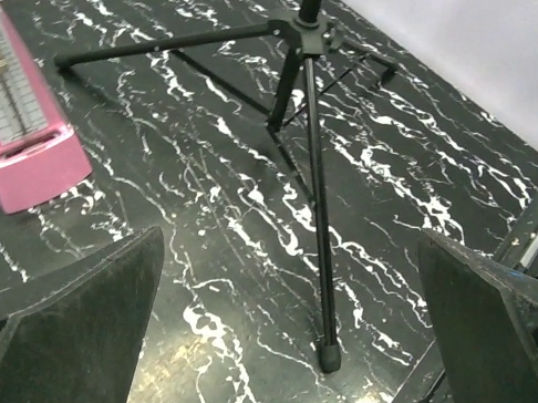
Query: In this picture, the pink metronome is left of the gripper or right?
Result: left
